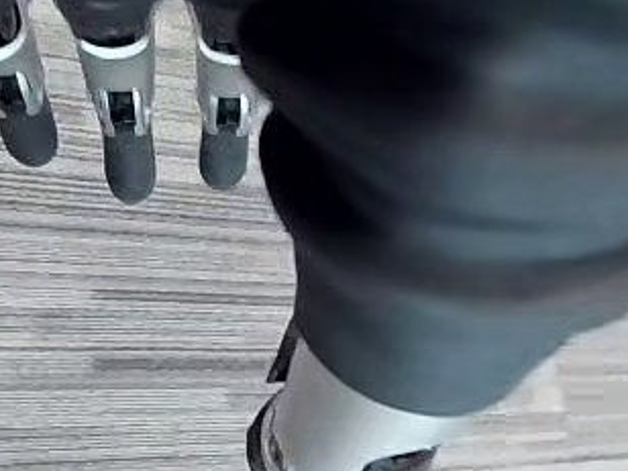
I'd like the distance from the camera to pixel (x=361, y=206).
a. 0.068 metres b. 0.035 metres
a.
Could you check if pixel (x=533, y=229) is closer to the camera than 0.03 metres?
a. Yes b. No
b.
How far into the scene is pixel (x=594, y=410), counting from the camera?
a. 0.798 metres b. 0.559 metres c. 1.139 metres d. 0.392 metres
a.
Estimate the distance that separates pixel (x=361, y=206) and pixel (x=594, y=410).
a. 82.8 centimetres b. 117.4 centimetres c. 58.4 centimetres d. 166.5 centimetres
a.
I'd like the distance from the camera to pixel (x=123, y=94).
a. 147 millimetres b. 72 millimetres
a.
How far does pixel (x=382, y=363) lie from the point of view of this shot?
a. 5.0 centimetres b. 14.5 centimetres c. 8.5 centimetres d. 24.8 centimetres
c.
